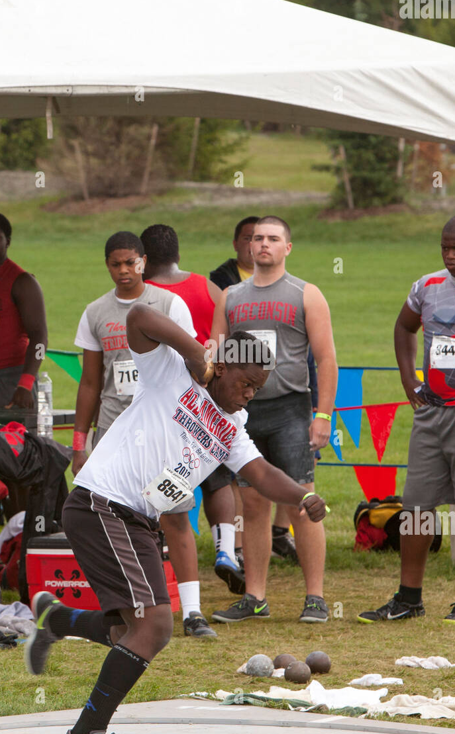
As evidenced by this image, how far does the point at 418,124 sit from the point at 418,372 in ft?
25.0

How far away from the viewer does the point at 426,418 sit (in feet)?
50.8

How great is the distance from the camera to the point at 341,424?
33.2m

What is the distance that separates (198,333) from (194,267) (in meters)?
45.6

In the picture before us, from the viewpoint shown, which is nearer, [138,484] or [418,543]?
[138,484]

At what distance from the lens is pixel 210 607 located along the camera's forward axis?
16320 mm

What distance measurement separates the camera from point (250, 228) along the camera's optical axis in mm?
18459

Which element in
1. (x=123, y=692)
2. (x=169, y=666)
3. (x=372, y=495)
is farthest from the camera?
(x=372, y=495)

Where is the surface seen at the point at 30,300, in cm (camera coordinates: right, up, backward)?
(-133, 45, -1798)

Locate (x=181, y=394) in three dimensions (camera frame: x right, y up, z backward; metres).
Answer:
(-0.17, -0.10, -9.64)

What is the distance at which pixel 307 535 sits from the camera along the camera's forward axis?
1525cm

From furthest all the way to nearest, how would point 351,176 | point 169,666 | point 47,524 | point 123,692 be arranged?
point 351,176
point 47,524
point 169,666
point 123,692

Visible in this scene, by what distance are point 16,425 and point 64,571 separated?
1.24 metres

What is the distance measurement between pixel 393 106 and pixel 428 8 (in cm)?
468

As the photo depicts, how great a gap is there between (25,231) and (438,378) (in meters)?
61.3

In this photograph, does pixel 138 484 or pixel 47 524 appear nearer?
pixel 138 484

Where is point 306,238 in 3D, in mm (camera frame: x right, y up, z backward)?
(2226, 3598, -74701)

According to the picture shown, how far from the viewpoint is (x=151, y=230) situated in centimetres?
1569

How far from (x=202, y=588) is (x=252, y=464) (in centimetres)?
724

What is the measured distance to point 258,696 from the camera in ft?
39.5

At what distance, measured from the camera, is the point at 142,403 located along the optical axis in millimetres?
9727

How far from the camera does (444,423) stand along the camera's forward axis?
15.3m
